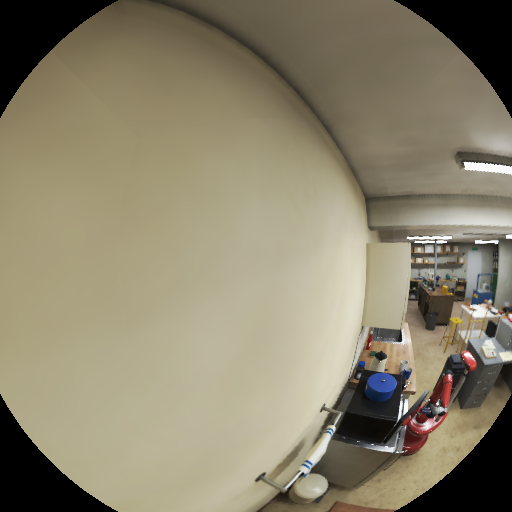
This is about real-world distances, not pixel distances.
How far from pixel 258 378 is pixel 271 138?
0.358 meters

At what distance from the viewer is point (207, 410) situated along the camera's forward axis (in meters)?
0.141

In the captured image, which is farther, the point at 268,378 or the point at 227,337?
the point at 268,378

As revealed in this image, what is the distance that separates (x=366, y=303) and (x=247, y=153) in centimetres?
124.9

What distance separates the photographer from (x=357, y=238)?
74.3 cm

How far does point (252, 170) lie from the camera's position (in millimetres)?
198

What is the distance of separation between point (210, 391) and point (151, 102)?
0.299m

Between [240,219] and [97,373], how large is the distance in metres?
0.199

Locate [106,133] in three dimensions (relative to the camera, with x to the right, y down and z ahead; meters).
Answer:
(-0.115, -0.094, 0.075)

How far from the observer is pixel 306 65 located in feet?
0.731

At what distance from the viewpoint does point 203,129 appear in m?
0.142

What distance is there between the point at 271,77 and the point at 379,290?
4.147ft

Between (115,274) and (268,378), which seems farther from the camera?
(268,378)

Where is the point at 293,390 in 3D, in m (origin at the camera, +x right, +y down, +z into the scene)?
(0.081, 0.289, 0.293)

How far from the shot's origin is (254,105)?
200 millimetres

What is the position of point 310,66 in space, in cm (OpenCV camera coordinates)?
(13.0, -45.0, 22.4)

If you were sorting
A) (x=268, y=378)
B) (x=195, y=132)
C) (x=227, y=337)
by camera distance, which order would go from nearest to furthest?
(x=195, y=132) < (x=227, y=337) < (x=268, y=378)

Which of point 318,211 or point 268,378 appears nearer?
point 268,378

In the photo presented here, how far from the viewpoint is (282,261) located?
244mm

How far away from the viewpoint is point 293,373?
28.5 cm

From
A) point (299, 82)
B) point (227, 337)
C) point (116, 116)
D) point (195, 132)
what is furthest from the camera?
point (299, 82)

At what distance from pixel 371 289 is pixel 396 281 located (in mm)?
192

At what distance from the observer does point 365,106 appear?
317 millimetres
